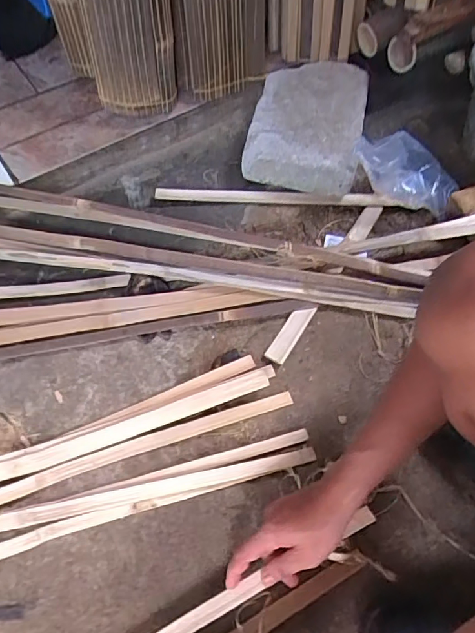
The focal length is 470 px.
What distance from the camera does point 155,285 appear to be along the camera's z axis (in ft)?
2.432

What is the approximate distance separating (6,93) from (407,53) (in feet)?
2.485

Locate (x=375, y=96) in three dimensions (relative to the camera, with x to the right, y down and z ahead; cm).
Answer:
(27.7, -44.1, 95.0)

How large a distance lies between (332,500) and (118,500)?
0.271 metres

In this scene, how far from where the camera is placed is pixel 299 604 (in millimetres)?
547

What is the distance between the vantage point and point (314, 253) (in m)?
0.755

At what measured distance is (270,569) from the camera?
0.523 meters

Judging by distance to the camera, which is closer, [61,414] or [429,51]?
[61,414]

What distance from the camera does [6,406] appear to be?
0.670 m

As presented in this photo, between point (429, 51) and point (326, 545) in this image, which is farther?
point (429, 51)

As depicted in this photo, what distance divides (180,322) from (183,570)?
1.105 feet

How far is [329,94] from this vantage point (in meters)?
0.901

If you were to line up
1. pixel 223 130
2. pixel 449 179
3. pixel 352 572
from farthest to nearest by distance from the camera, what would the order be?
pixel 223 130, pixel 449 179, pixel 352 572

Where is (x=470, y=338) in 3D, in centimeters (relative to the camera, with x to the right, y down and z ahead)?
(13.3, 1.2, 27.0)

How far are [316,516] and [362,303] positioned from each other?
1.156ft

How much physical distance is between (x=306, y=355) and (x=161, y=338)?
221 millimetres

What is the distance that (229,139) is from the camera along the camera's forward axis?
0.956 m

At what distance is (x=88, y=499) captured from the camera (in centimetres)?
59.7

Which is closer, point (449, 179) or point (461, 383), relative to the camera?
point (461, 383)

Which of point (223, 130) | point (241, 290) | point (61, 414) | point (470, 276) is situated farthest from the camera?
point (223, 130)

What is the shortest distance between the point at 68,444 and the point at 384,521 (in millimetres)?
420

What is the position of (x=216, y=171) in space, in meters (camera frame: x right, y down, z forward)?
(-0.040, -0.273, 0.894)

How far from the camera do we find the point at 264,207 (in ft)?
2.797
